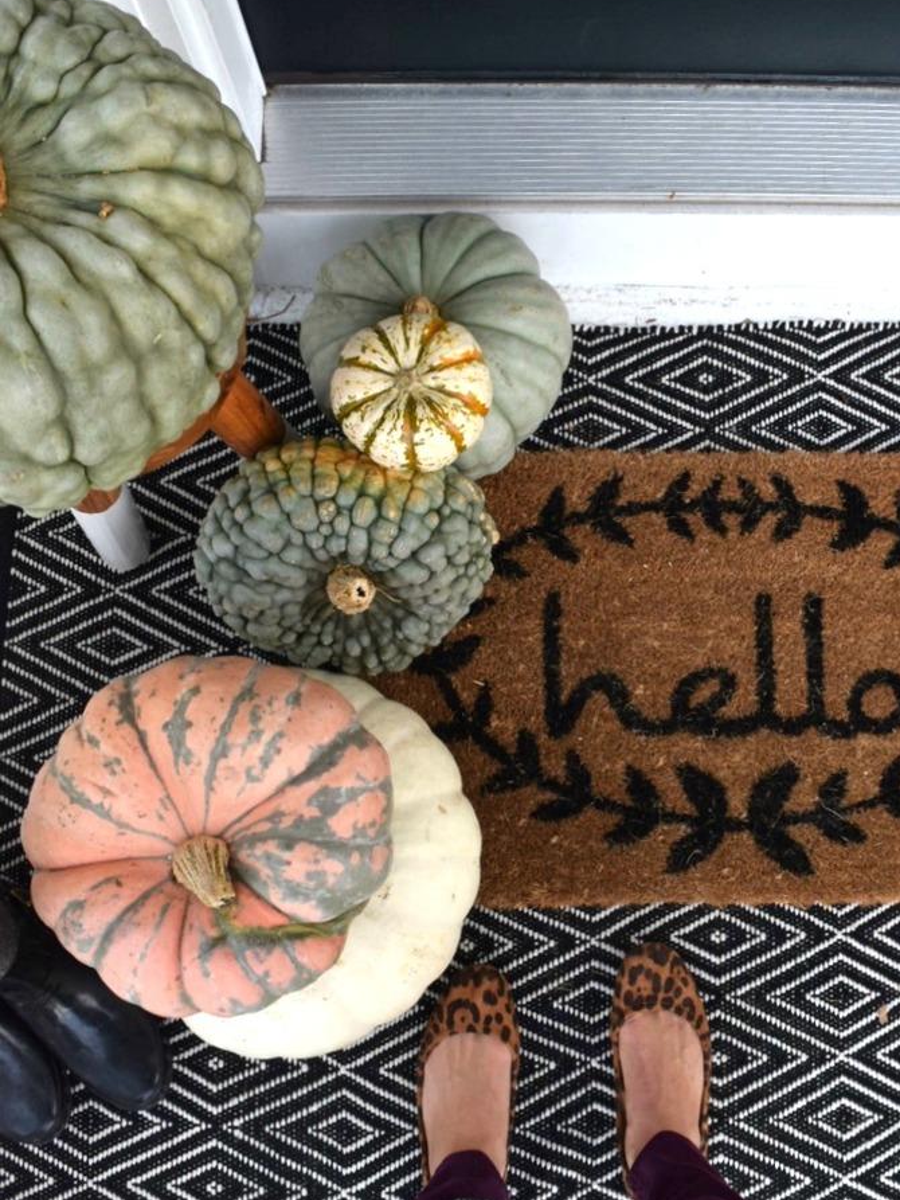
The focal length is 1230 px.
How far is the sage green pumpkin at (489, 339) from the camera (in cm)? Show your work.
Opposite edges: (300, 346), (571, 346)
Real size ≈ 29.3 cm
Apparent size = 571 − 300 = 271 px
Distance from the camera = focal length × real size / apparent size = 1230 × 29.3 / 271 = 133.0 cm
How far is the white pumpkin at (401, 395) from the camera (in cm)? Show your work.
Opposite edges: (420, 296), (420, 473)
Real size ≈ 17.5 cm
Apparent size = 473 − 296 = 177 px
Distance from the camera = focal length × real size / apparent size = 1230 × 17.5 / 177 = 121.6 cm
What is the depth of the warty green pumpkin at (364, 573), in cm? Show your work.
Opposite edges: (194, 558), (492, 558)
Real size ≈ 30.2 cm
Apparent size = 492 − 194 = 298 px
Distance from the camera = focal length × real size / apparent size = 1230 × 30.2 / 298 = 124.7 cm
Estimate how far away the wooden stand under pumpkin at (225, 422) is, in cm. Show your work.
Opposite edges: (96, 552), (261, 394)
Real size ≈ 24.0 cm
Apparent size = √((261 − 96)² + (552 − 394)²) = 228 px
Distance from the camera = focal length × real size / apparent size = 1230 × 24.0 / 228 = 129.5 cm
